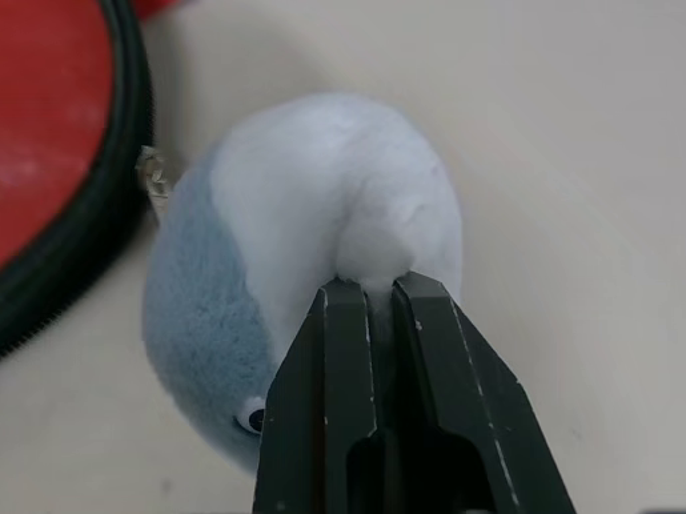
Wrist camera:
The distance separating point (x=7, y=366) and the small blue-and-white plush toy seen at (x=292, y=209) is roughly 104mm.
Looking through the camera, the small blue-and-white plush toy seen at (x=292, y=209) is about 97mm away.
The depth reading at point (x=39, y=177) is 144mm.
